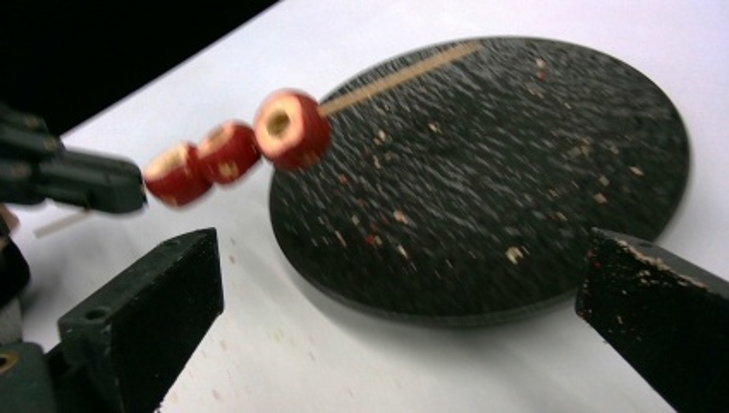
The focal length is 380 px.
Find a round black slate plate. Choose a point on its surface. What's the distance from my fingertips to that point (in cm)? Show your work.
Where the fingertips would meet: at (393, 228), depth ≈ 11.2 cm
Round black slate plate: at (518, 150), depth ≈ 19.8 cm
Ahead = object depth - fingertip depth = 19.8 - 11.2 = 8.6 cm
Right of the fingertips ≈ 7.3 cm
Down from the fingertips ≈ -3.6 cm
Straight-line distance = √(ahead² + right² + down²) = √(8.6² + 7.3² + (-3.6)²) = 11.8 cm
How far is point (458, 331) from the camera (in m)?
0.16
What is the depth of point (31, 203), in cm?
19.2
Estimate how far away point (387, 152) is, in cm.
23.0
